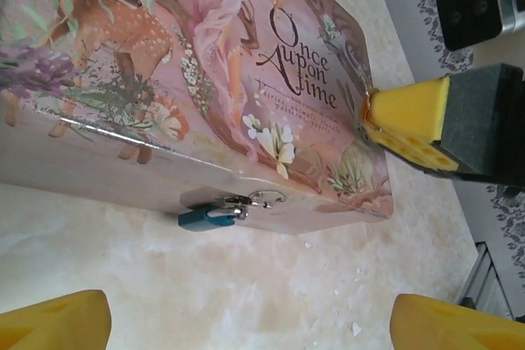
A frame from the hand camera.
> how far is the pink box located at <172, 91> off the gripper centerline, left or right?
left: 3.2 cm
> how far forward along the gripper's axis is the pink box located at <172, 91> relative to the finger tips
approximately 7.2 cm
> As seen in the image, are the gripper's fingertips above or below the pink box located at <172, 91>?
below
